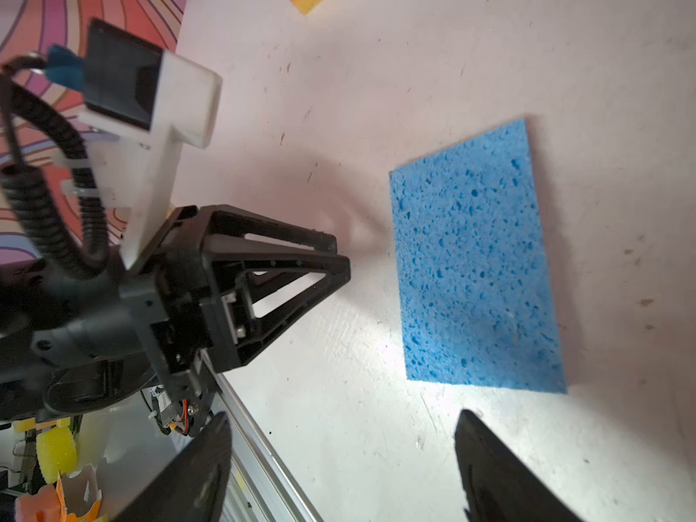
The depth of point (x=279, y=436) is 24.9 centimetres.
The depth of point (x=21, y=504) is 45.0 centimetres.
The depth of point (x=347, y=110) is 22.9 centimetres.
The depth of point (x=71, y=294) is 13.3 centimetres.
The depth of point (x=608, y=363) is 13.2 centimetres.
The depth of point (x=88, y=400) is 27.0 centimetres.
